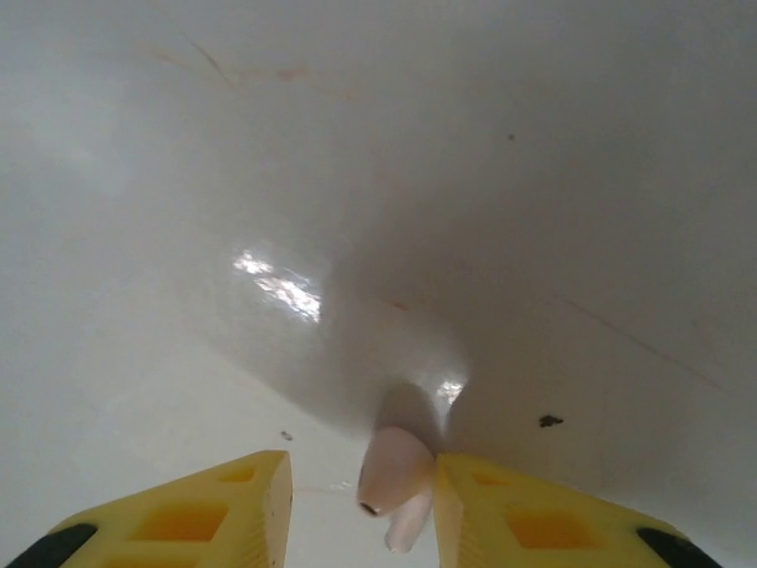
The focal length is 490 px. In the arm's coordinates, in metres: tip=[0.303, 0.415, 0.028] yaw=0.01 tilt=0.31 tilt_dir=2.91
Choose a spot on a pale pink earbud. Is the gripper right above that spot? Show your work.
Pale pink earbud: at (396, 480)
Going straight down, the gripper lands at: (363, 474)
Error right in the picture ≈ 0.007 m
Error up in the picture ≈ 0.003 m
Picture right, in the arm's axes = (cos(yaw), sin(yaw)) = (cos(0.01), sin(0.01)) = (1.000, 0.010)
Picture up, in the arm's axes = (-sin(yaw), cos(yaw)) = (-0.010, 1.000)
Move = error right × picture right + error up × picture up = 0.007 × (1.000, 0.010) + 0.003 × (-0.010, 1.000) = (0.007, 0.003) m
Goal = tip + move = (0.303, 0.415) + (0.007, 0.003) = (0.310, 0.418) m
Length of the move = √(0.007² + 0.003²) = 0.008 m
Lined up (within 0.02 m)? 0.008 < 0.02, so yes
